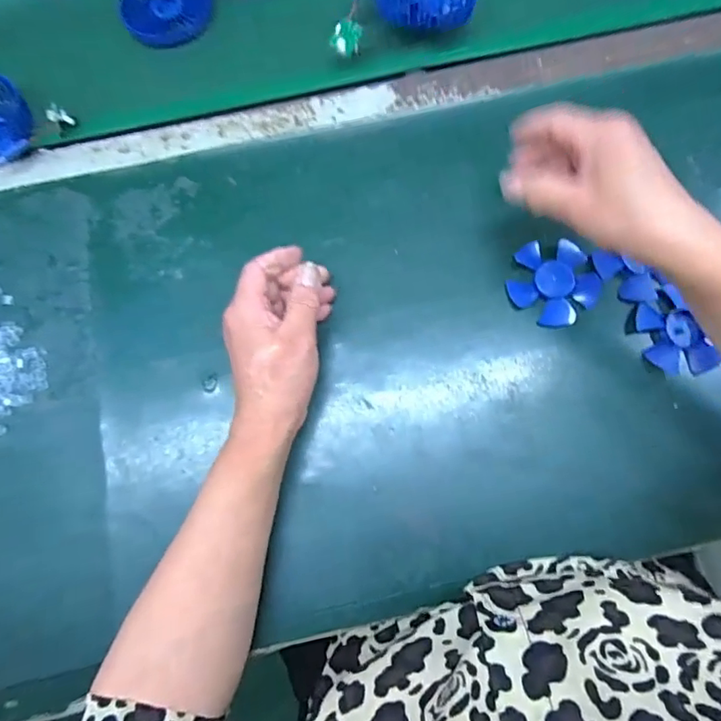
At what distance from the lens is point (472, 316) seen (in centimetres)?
42.4

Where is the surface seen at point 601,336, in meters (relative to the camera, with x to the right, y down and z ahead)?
(0.195, -0.020, 0.416)

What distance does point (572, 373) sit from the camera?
1.353ft

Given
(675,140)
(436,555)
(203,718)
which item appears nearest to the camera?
(203,718)

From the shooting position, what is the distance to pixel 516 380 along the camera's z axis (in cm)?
41.4

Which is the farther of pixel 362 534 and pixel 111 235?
pixel 111 235

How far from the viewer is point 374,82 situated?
1.524 ft

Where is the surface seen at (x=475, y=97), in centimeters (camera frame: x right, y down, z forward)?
(10.4, -23.7, 45.0)

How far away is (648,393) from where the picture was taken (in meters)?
0.408

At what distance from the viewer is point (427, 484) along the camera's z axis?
0.403m

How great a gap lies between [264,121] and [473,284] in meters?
0.237

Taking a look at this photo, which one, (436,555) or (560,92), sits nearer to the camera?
(436,555)

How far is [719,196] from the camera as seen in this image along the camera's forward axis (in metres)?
0.428

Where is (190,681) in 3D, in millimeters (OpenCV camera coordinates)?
(-102, 193, 337)

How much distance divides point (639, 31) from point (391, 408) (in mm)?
404

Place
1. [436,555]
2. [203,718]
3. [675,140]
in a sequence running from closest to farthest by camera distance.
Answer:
[203,718] → [436,555] → [675,140]

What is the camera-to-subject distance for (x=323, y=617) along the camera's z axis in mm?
388

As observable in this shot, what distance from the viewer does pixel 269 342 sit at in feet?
1.134

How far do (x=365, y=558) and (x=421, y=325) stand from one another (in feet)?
0.595

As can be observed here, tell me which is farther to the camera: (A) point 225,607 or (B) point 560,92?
(B) point 560,92

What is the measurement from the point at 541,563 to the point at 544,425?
9.7 cm

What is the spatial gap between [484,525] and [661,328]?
20.8 centimetres

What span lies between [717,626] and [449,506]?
176 millimetres
